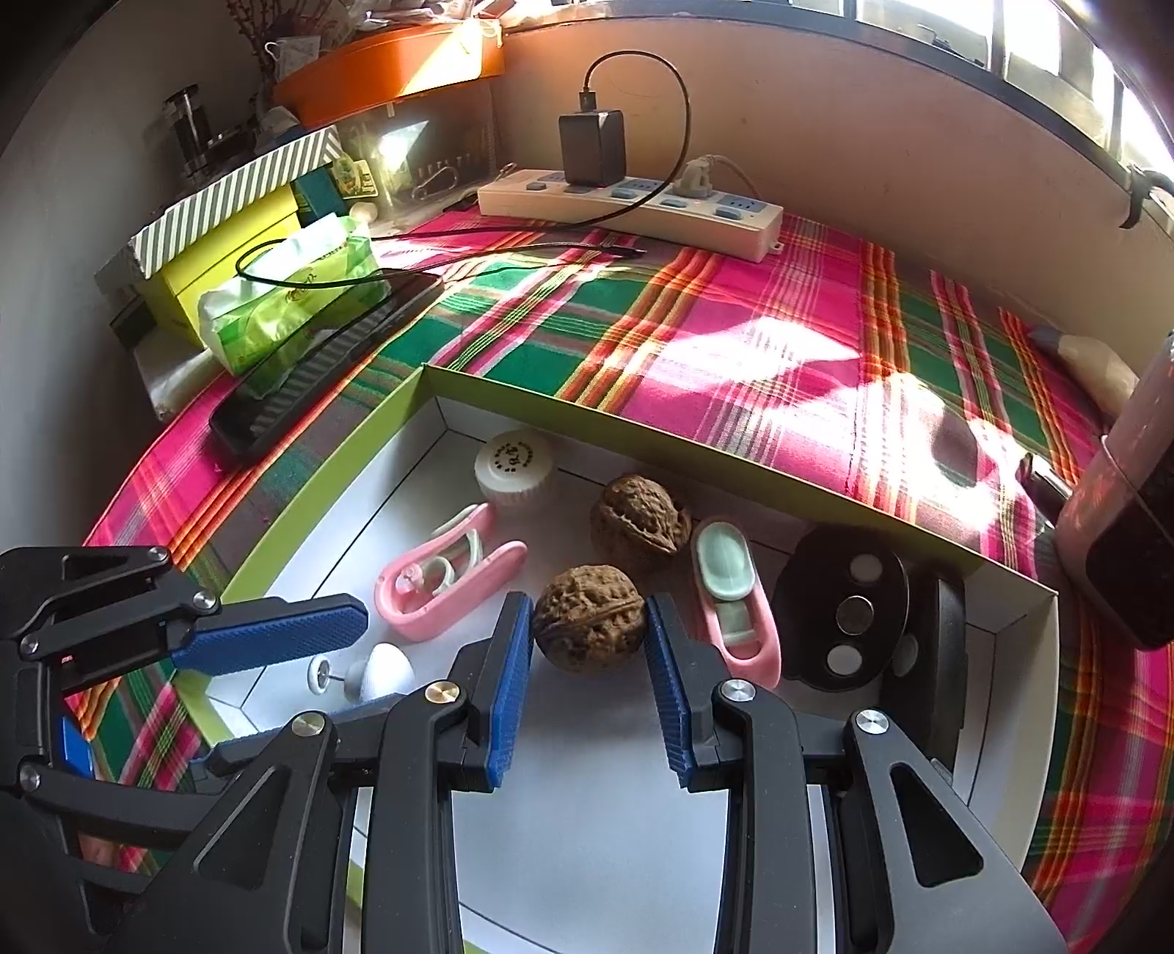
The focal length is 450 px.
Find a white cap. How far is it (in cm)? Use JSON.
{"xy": [515, 466], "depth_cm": 14.4}
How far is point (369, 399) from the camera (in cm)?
20.3
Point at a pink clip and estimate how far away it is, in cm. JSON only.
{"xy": [439, 579], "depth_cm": 12.9}
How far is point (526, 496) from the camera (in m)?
0.14
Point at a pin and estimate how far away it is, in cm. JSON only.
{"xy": [378, 672], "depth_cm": 10.6}
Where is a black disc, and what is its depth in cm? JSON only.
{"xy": [843, 609], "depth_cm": 10.2}
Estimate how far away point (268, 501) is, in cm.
17.2
